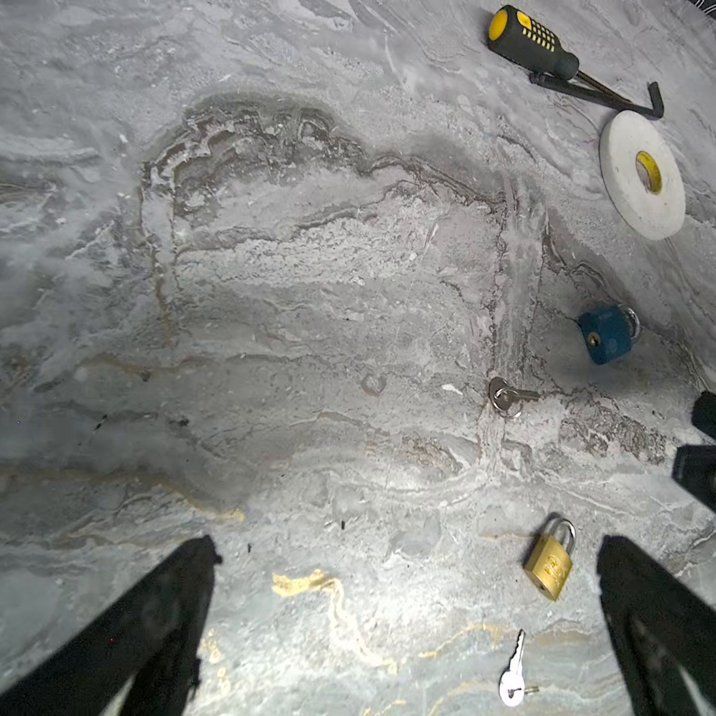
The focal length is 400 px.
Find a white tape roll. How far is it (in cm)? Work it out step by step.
Pixel: (639, 167)
Edge pixels: (616, 116), (666, 237)
Span in pixels = √((666 − 616)² + (237 − 116)²) = 131 px
True span ≈ 11.6 cm
Distance = focal length × true span / span in pixels = 400 × 11.6 / 131 = 35.4 cm
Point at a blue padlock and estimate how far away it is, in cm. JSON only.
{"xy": [611, 326], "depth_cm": 30.0}
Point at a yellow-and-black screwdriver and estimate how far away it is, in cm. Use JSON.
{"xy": [520, 38], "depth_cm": 30.5}
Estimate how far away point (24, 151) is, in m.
0.162
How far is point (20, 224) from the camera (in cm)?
15.7
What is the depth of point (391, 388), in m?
0.220
